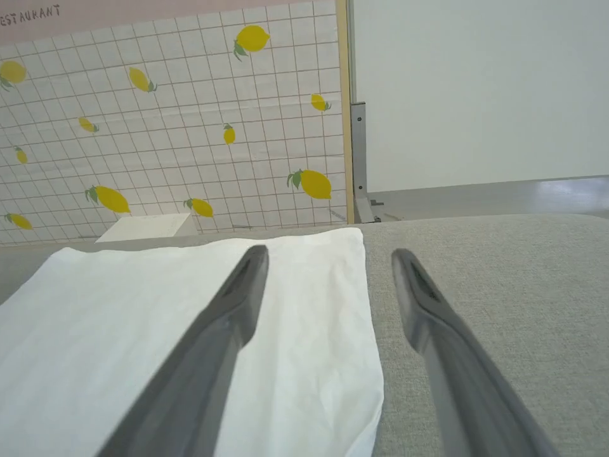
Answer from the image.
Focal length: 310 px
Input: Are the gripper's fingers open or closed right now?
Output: Open
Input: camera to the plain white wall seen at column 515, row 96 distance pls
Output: Approximately 847mm.
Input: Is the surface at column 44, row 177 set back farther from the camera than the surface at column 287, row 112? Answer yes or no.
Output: Yes.
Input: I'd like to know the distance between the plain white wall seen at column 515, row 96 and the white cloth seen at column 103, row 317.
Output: Approximately 1066mm.
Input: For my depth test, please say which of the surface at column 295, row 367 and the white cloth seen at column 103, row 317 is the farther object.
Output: The white cloth seen at column 103, row 317.
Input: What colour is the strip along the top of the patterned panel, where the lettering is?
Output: Pink
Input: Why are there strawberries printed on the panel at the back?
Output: The fruits printed on the panel are actually yellow and look like lemons, not strawberries.
